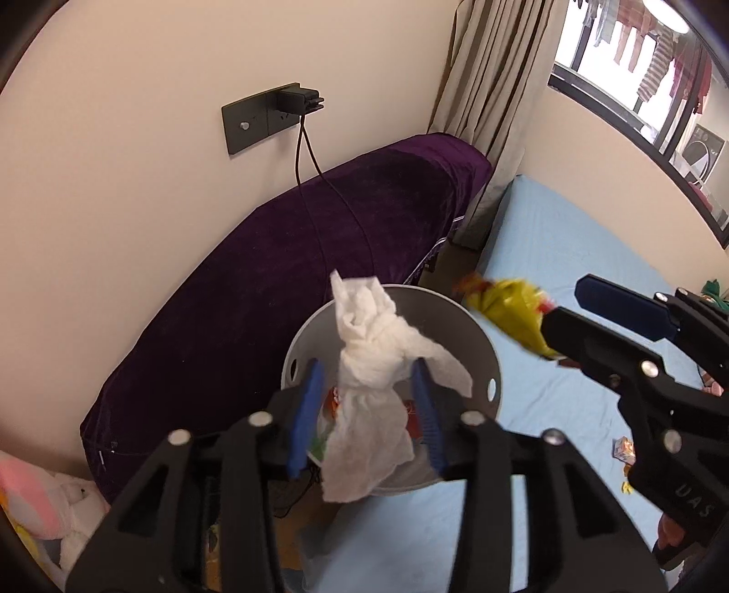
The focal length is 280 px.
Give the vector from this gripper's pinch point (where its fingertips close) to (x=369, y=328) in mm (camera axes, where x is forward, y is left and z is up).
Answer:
(-4, -1, 20)

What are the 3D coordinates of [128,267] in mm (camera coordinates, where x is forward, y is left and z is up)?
(296, 347, 42)

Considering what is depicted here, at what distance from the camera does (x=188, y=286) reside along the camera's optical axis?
393 mm

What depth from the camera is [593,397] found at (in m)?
0.512

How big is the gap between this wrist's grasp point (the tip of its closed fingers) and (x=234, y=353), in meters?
0.290

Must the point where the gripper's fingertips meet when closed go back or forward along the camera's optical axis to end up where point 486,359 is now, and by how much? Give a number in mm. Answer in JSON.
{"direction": "forward", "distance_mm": 143}

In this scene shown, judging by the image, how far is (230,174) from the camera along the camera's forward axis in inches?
15.69

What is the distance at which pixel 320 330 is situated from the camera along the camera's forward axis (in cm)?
31.6

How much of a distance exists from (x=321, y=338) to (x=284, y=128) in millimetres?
388

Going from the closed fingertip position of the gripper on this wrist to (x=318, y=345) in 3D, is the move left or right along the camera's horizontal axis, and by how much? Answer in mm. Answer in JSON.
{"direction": "left", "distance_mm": 57}

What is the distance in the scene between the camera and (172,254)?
0.366 m

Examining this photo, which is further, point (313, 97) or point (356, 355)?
point (313, 97)

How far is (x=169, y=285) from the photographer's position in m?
0.384

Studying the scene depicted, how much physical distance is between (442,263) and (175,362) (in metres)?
1.230

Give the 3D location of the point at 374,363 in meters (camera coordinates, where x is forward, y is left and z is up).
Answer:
(0.120, -0.003, -0.029)

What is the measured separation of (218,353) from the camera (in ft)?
1.138

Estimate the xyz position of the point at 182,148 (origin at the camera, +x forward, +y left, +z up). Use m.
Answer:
(0.291, 0.260, 0.210)

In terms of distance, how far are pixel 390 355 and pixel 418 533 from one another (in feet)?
1.471

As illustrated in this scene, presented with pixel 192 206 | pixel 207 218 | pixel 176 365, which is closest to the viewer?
pixel 176 365

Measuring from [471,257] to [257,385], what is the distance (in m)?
1.304

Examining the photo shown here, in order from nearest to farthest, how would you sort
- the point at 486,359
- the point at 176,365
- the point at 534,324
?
1. the point at 534,324
2. the point at 486,359
3. the point at 176,365

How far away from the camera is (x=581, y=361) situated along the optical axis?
0.073 m

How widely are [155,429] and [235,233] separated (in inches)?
13.90

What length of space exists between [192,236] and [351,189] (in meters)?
0.325

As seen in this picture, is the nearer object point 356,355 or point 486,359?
point 356,355

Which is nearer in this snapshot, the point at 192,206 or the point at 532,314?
the point at 532,314

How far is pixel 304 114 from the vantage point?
1.215ft
